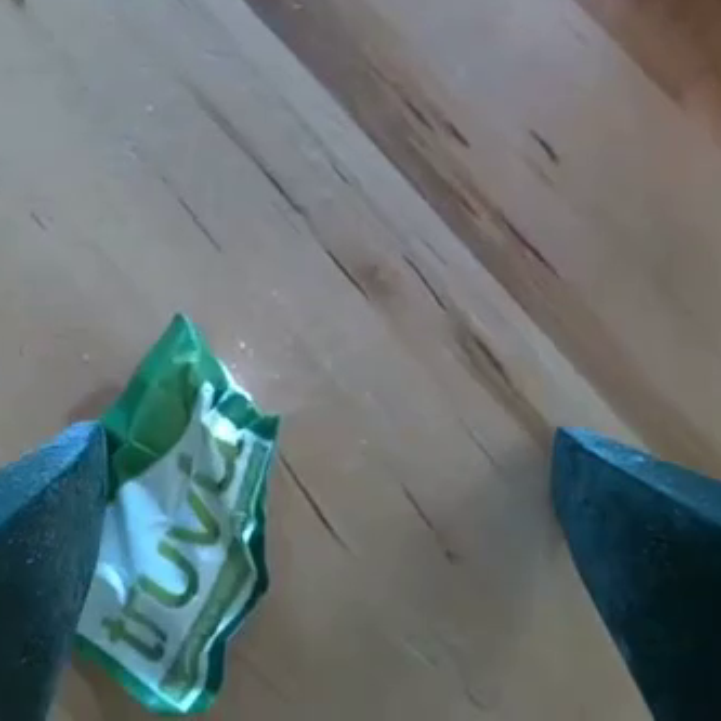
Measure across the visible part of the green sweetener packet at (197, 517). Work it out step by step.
Real span: about 2.2 cm
Endpoints: (109, 507), (262, 525)
Span in the image = sqrt((262 - 109)^2 + (525 - 507)^2) = 154 px
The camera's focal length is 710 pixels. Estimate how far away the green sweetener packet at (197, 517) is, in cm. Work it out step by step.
Depth = focal length * real span / span in the image = 710 * 2.2 / 154 = 10.1 cm
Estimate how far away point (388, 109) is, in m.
0.11
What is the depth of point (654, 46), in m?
0.11
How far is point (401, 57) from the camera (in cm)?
11.2
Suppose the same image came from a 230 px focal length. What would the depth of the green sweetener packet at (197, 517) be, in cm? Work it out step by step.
Depth = focal length * real span / span in the image = 230 * 2.2 / 154 = 3.3 cm
